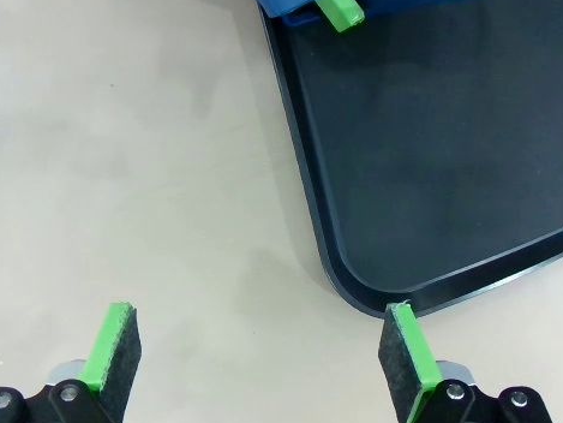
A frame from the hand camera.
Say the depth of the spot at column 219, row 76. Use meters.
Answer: 0.236 m
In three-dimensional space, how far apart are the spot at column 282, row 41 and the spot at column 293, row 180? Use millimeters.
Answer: 81 mm
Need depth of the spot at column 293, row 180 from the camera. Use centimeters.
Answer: 25.4 cm
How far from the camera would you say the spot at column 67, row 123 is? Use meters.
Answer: 0.228 m
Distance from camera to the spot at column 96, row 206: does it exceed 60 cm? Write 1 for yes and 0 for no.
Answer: 0
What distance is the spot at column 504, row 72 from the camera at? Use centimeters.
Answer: 25.8 cm
